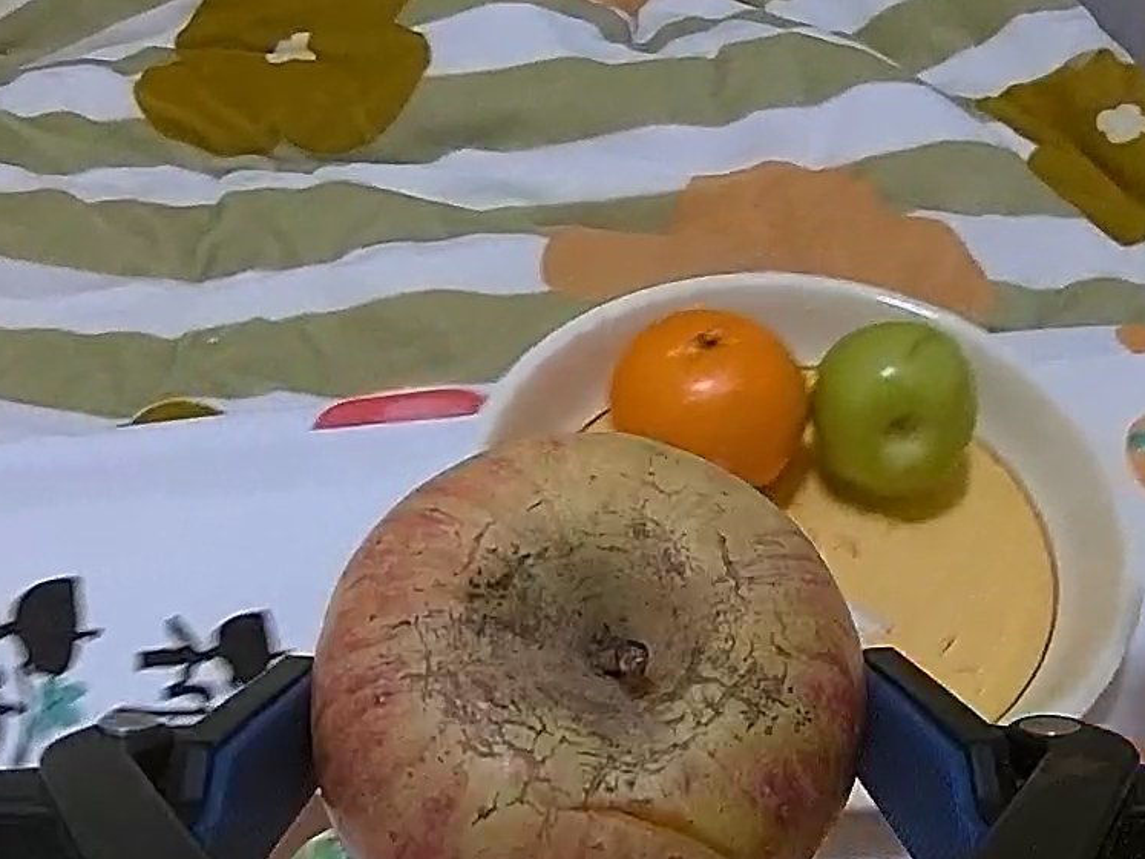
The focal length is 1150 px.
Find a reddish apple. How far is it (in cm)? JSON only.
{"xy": [586, 695], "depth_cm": 12.0}
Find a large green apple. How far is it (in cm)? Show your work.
Position in the image: (892, 391)
Edges: (894, 321), (894, 499)
Span in the image = 499 - 321 = 178 px
Physical span: about 5.5 cm
Distance = focal length * physical span / span in the image = 1150 * 5.5 / 178 = 35.5 cm
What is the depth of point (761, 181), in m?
0.80
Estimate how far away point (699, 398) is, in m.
0.33
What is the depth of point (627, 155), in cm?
81.7
